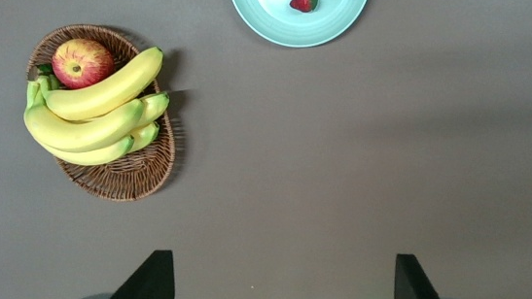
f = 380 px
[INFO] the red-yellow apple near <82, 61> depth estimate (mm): 511
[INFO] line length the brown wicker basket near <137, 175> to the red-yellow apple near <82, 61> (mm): 202
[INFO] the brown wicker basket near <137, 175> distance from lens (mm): 621
